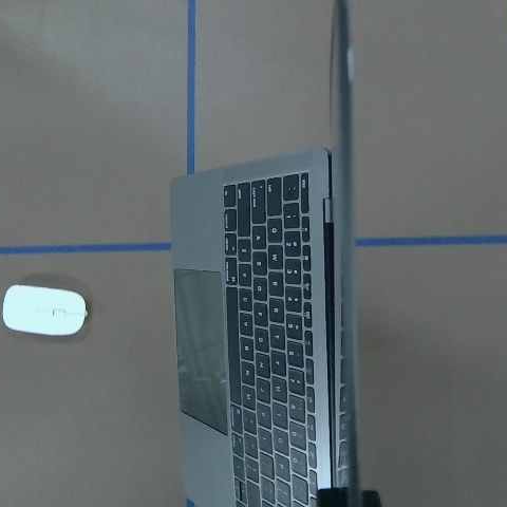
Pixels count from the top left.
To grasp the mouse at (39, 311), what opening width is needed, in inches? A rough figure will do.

2 inches

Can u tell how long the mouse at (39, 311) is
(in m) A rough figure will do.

0.11 metres

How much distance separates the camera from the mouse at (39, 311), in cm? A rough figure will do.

60 centimetres

